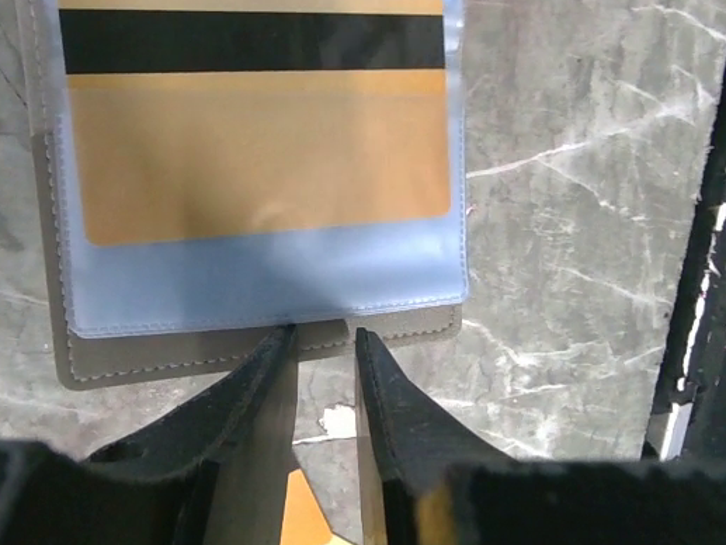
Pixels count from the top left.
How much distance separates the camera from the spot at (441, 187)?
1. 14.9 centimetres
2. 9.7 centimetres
1
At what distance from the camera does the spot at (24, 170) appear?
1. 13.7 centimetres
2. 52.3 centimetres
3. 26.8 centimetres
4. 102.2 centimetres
1
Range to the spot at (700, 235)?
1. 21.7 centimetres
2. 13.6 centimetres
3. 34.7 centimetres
1
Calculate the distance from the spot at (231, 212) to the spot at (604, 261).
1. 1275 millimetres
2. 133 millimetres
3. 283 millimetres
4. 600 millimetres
2
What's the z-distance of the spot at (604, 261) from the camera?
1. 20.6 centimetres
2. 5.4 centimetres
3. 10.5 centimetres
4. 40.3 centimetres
1
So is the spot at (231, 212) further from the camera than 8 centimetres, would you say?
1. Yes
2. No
1
